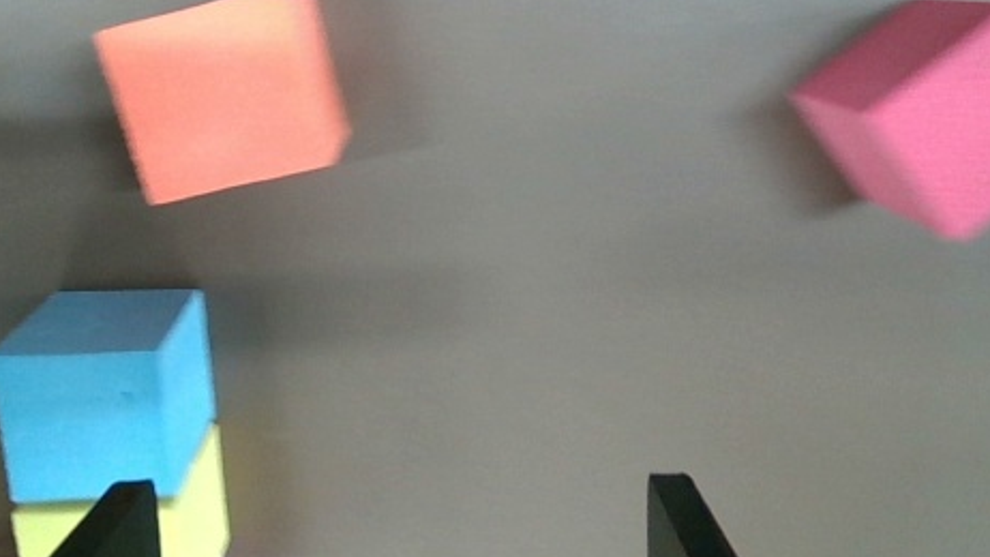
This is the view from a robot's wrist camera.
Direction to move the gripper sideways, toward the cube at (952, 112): right.
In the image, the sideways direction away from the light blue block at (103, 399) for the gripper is right.
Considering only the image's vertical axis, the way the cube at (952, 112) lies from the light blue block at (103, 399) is up.
